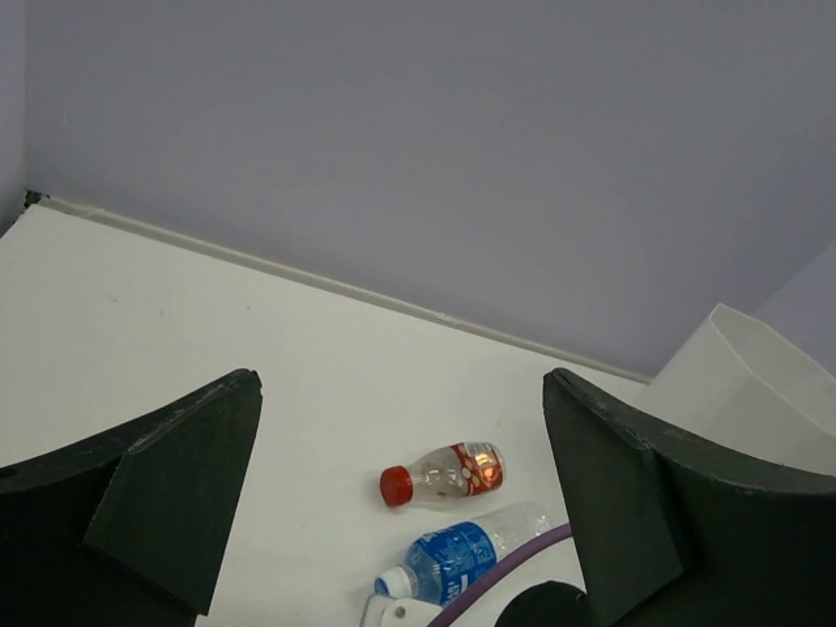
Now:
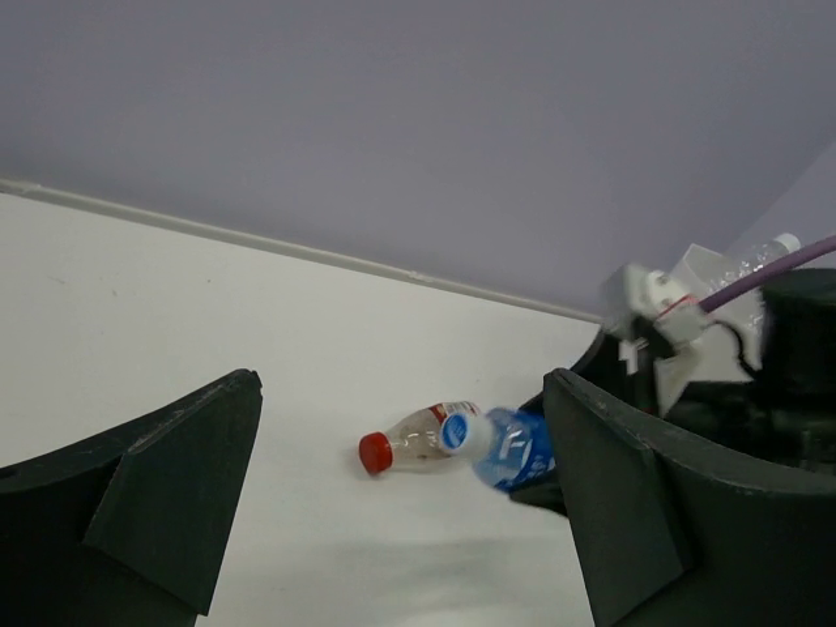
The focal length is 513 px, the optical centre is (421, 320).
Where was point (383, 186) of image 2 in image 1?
[419, 229]
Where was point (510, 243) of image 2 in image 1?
[537, 292]
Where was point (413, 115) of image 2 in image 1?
[453, 165]
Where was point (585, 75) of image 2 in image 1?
[619, 137]
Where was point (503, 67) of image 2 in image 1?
[541, 125]
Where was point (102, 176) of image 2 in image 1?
[159, 205]
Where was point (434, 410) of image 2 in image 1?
[455, 449]
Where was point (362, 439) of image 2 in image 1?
[384, 472]
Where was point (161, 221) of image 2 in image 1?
[208, 249]
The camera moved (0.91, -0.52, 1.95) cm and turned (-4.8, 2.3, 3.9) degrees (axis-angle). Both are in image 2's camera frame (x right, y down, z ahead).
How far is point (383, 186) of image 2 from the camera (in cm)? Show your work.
Same point in image 1: (419, 229)
Lens distortion: small
Without the rotation = (419, 229) rotated by (4.8, -2.3, -3.9) degrees = (390, 185)
Disparity in x = 390 − 383 = 7 px, too small to triangulate
Depth ≈ 73.5 cm
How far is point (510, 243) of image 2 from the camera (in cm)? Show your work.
Same point in image 1: (537, 292)
Lens distortion: small
Without the rotation = (537, 292) rotated by (4.8, -2.3, -3.9) degrees = (513, 242)
Disparity in x = 513 − 510 = 3 px, too small to triangulate
Depth ≈ 85.8 cm
